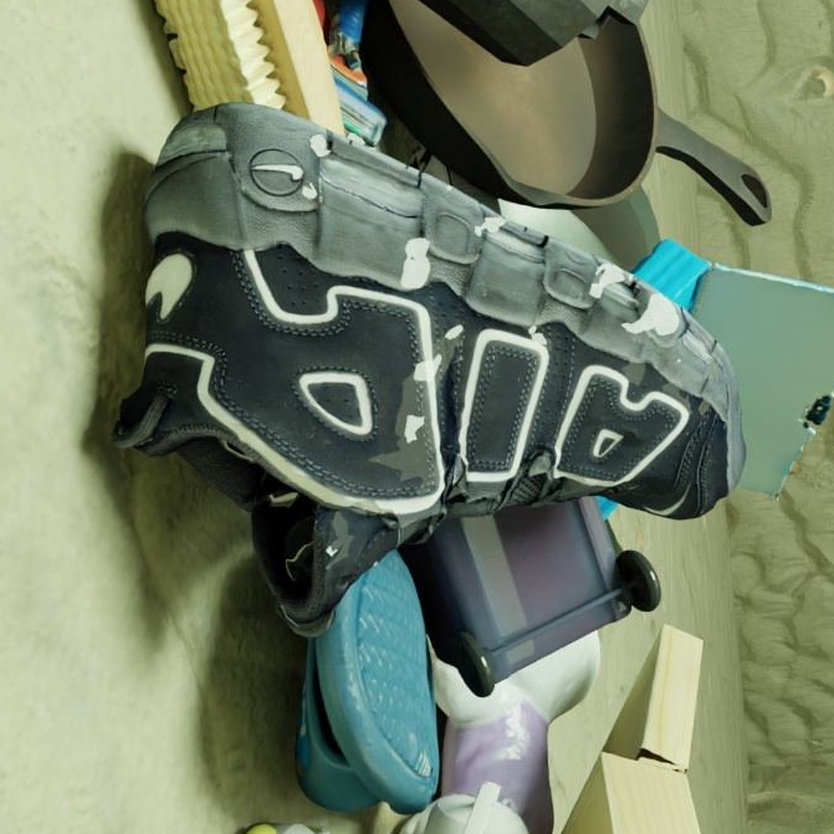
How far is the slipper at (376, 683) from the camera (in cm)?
48.3
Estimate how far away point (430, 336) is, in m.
0.352
